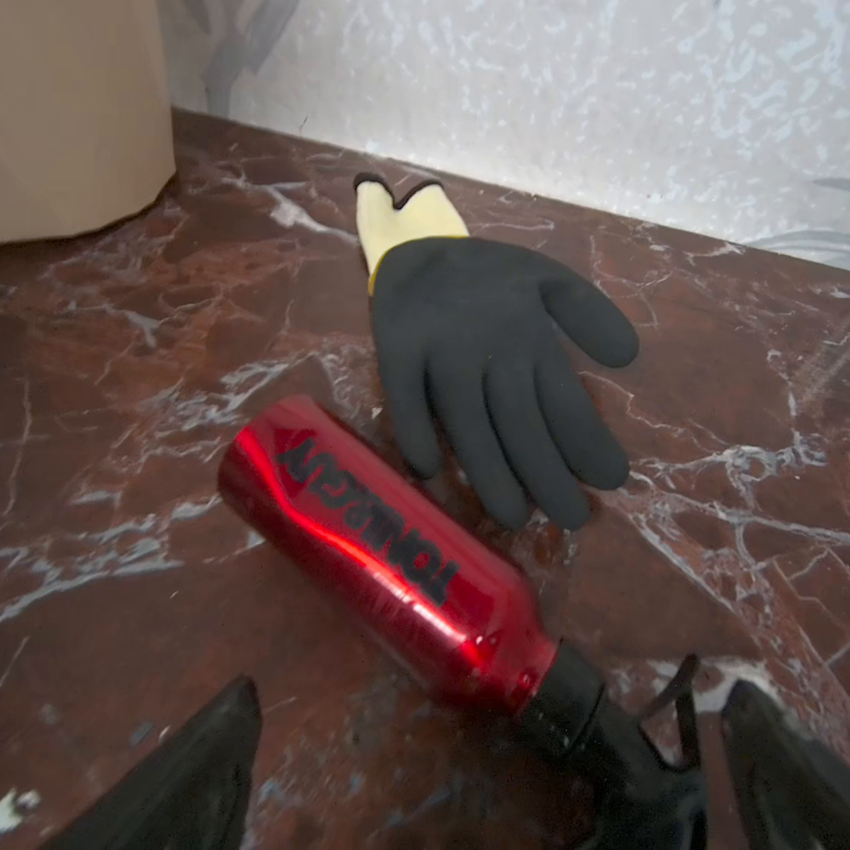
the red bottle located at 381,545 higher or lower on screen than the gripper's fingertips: higher
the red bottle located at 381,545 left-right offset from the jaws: left by 0.033 meters
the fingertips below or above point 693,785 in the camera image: above
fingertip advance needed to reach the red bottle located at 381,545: 0.052 meters
